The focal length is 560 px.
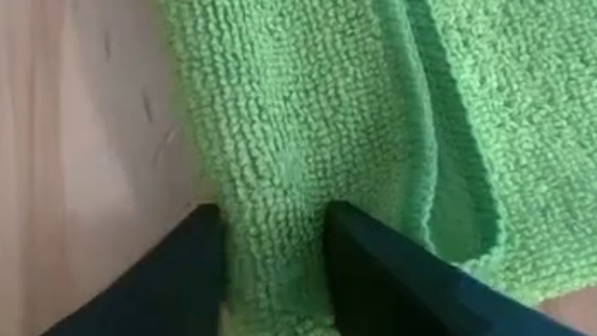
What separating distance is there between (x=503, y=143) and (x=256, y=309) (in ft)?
0.20

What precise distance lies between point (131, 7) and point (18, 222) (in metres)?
0.05

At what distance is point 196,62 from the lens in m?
0.11

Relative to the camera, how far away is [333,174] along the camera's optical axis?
0.367 feet

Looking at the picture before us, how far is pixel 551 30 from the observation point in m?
0.13

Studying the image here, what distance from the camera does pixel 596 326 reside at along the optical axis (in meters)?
0.12

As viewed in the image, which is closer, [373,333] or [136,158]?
[373,333]

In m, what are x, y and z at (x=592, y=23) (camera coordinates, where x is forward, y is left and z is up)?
(0.128, -0.063, 0.032)

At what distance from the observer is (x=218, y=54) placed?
10.7 cm

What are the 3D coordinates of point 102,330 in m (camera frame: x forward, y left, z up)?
(0.059, 0.021, -0.018)

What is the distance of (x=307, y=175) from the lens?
11.0 centimetres

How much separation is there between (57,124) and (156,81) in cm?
2.2

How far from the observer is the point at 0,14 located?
10.6cm

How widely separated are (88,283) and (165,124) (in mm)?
34

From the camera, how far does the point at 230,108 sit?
0.11 meters

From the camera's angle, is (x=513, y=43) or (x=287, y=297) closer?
(x=287, y=297)

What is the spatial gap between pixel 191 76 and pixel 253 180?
0.02 meters

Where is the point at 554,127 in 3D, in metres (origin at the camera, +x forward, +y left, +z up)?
(0.123, -0.052, 0.009)

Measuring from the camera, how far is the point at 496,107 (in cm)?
12.1
